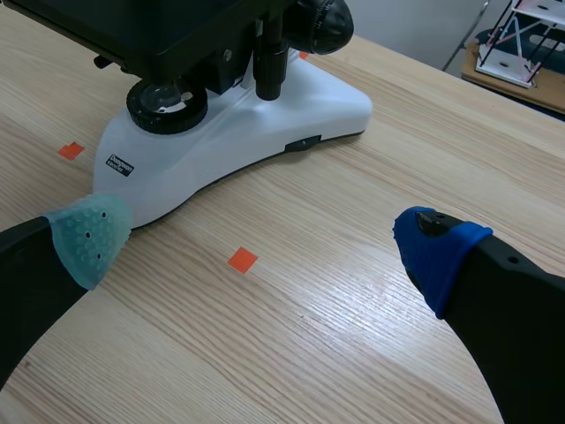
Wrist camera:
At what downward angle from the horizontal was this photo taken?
Approx. 59 degrees.
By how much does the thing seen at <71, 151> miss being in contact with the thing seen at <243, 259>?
Approx. 20 cm.
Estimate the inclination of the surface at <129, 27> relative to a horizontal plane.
Approx. 6 degrees.
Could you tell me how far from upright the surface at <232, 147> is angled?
Approx. 5 degrees.
